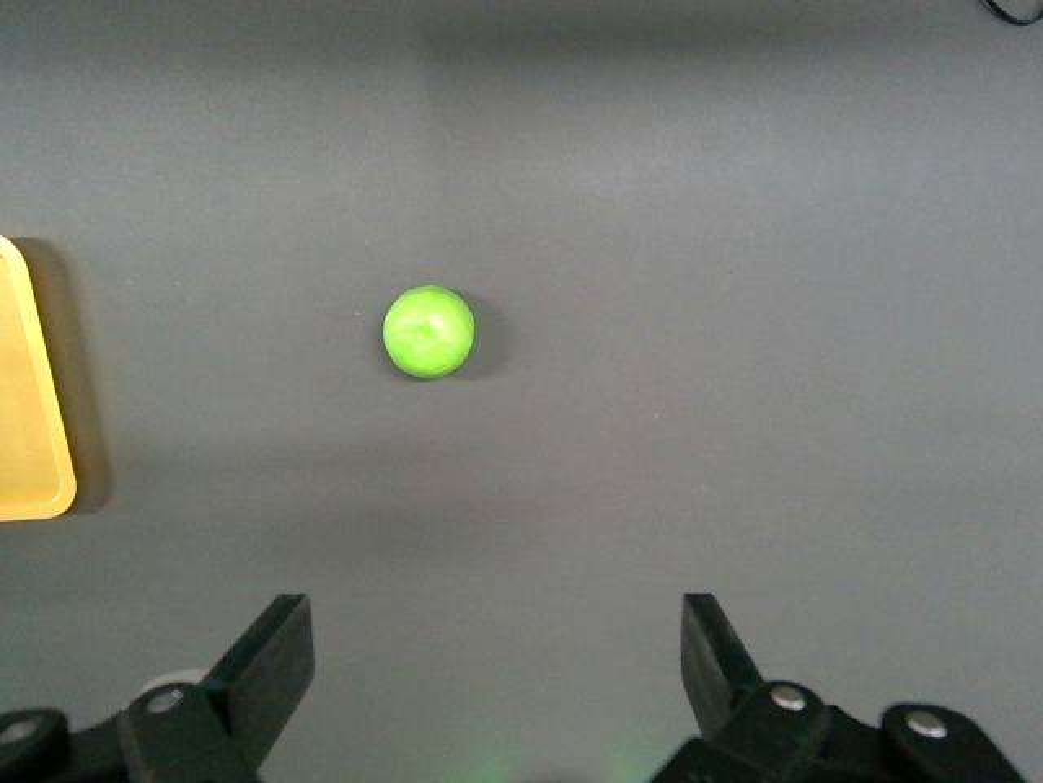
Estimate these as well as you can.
Is the width of the green apple above 3.3 cm?
=> yes
The tray or the green apple: which one is farther away from the camera?
=> the tray
So how far is the tray at pixel [25, 408] from the green apple at pixel [431, 330]?
=> 41.1 cm
